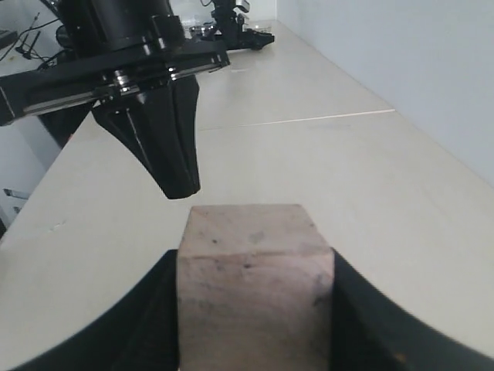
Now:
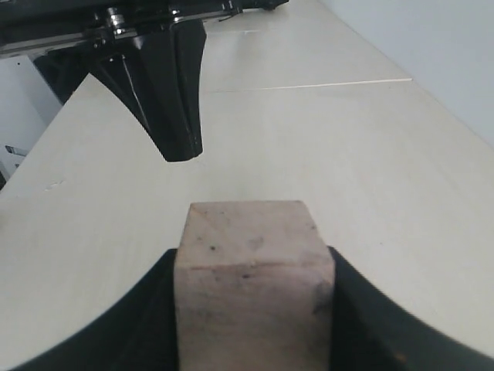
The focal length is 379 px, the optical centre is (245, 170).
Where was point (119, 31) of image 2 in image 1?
[124, 89]
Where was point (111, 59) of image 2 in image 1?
[117, 112]
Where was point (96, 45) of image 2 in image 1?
[104, 101]
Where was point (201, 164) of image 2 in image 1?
[198, 198]
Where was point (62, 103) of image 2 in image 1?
[60, 146]
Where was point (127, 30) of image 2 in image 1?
[131, 88]
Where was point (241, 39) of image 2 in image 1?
[231, 78]
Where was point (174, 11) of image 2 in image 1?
[170, 69]
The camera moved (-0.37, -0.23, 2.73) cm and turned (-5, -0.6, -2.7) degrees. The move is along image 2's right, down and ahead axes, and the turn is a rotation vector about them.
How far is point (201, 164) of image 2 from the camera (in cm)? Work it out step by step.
In image 1: (198, 198)
Lens distortion: small
With the camera's turn undone = (198, 198) rotated by (5, 0.6, 2.7) degrees = (202, 163)
Disparity in x = 202 − 201 = 1 px, too small to triangulate
Estimated depth ≈ 55.8 cm
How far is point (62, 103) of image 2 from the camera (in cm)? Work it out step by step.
In image 1: (60, 146)
Lens distortion: small
With the camera's turn undone = (60, 146) rotated by (5, 0.6, 2.7) degrees = (65, 104)
Disparity in x = 65 − 62 = 3 px, too small to triangulate
Estimated depth ≈ 122.0 cm
